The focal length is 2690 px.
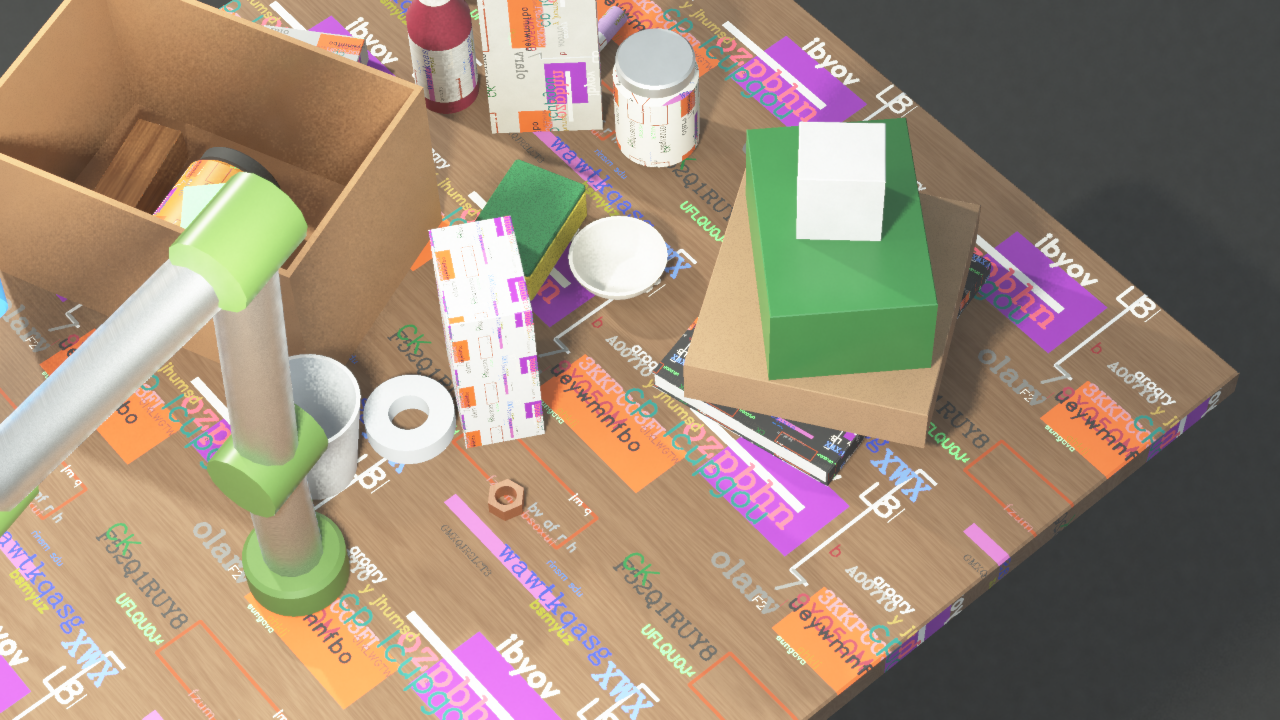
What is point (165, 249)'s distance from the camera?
6.637ft

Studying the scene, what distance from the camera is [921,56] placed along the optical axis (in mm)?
3088

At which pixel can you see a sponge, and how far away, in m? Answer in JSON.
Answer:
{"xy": [538, 216], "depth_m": 2.155}

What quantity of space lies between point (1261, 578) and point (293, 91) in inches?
44.78

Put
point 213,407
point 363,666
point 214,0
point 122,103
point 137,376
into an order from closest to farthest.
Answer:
1. point 137,376
2. point 363,666
3. point 213,407
4. point 122,103
5. point 214,0

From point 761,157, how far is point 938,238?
0.163m

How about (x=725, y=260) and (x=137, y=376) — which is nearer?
(x=137, y=376)

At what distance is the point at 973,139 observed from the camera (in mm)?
3018

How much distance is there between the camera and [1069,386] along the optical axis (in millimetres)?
2098

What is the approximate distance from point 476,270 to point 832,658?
1.264 feet

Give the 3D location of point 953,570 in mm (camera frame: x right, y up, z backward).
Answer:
(234, -157, -2009)

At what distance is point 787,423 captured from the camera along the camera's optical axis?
6.766 ft

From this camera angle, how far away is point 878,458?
2.066m

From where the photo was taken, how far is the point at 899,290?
1.970 m

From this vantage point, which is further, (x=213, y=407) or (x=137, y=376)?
(x=213, y=407)

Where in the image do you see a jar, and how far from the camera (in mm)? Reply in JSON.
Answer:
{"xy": [656, 98], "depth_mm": 2157}

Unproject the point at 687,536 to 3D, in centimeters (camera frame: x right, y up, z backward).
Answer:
(3.6, -13.3, -203.1)

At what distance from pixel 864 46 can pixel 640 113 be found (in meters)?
0.978

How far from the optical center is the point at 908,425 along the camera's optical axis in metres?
2.026
